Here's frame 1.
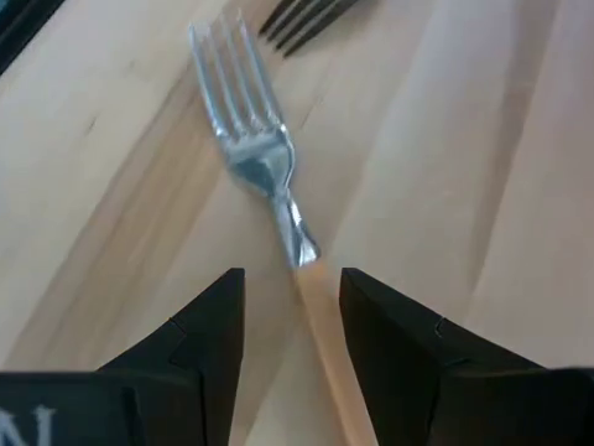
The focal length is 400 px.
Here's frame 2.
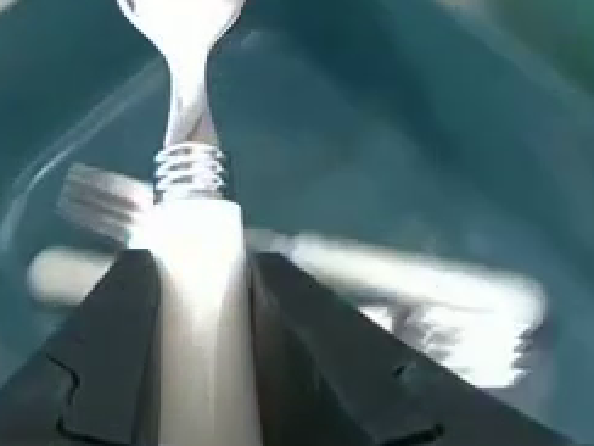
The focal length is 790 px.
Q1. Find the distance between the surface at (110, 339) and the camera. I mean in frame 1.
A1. Maybe 116 millimeters.

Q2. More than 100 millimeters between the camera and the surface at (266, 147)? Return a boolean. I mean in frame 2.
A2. true

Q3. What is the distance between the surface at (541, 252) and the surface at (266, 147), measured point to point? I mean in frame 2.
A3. Around 101 millimeters, point to point.

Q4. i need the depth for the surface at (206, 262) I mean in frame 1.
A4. It's about 126 millimeters away.

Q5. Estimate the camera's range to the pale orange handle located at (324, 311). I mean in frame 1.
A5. 122 millimeters, roughly.

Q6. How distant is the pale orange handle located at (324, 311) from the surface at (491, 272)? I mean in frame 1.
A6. Straight line: 55 millimeters.

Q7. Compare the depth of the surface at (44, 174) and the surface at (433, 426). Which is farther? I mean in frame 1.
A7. The surface at (44, 174) is farther.

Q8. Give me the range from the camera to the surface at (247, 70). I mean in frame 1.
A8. Approximately 151 millimeters.

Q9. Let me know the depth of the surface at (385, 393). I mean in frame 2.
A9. I'd say 71 millimeters.

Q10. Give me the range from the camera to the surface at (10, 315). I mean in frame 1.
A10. It's about 116 millimeters away.

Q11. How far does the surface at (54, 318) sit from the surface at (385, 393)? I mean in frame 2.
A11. approx 227 millimeters

